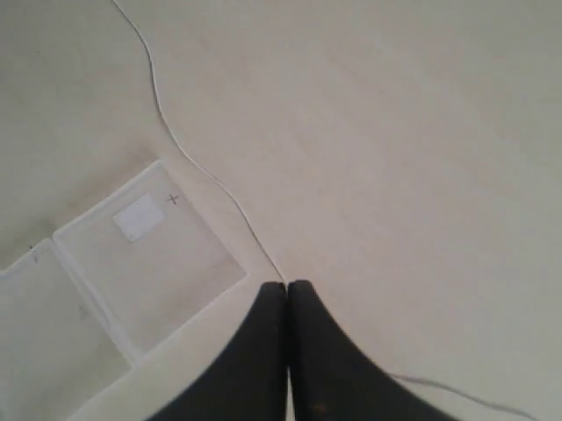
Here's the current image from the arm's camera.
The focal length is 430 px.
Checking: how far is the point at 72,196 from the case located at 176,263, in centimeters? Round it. Somewhere around 9 centimeters.
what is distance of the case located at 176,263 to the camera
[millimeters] Its depth is about 316 millimeters.
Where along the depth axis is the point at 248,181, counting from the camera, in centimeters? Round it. 33 centimeters or so.
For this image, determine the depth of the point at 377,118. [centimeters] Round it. Around 35 centimeters.
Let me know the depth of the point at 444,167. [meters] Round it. I'd say 0.34 meters.
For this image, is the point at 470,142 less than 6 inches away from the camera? no
